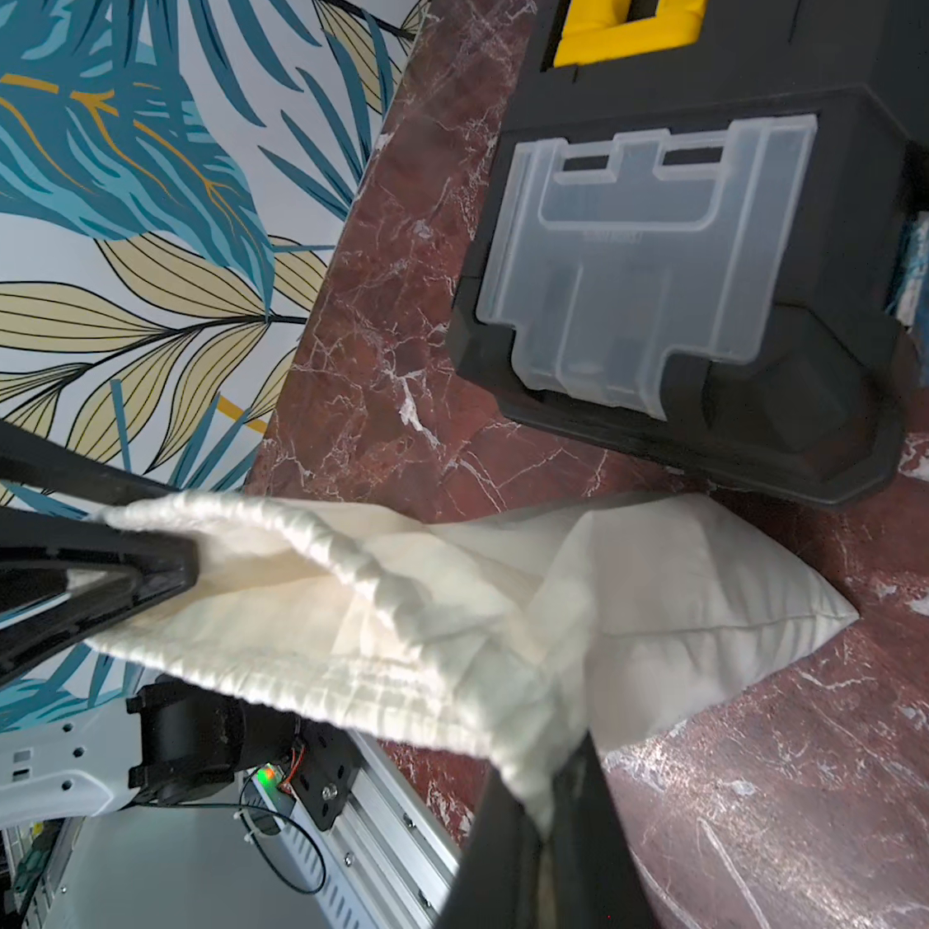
How far should the fingers shift up or down, in the wrist frame, to be in line with the labelled toolbox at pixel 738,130? Answer in a sentence. -> In the eye-in-hand camera, the up/down gap between the gripper's aim and the labelled toolbox is 3.4 in up.
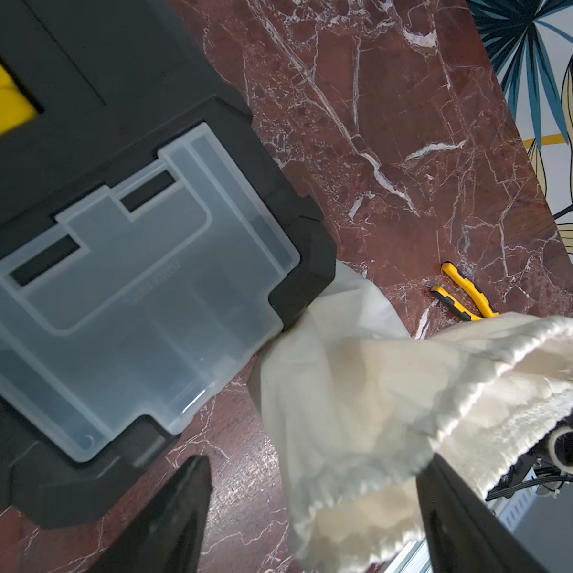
How far should the fingers shift up or down, in the wrist frame, to be in line with the labelled toolbox at pixel 88,253? Answer in a sentence. -> In the eye-in-hand camera, the up/down gap between the gripper's aim and the labelled toolbox at pixel 88,253 is 1.5 in up.
